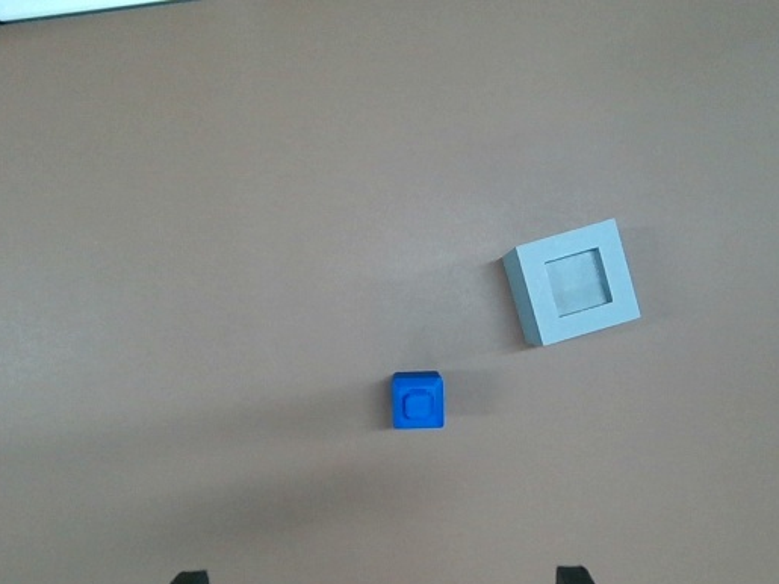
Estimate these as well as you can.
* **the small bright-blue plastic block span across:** 0.046 m
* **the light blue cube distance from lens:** 0.518 m
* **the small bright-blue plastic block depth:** 0.515 m
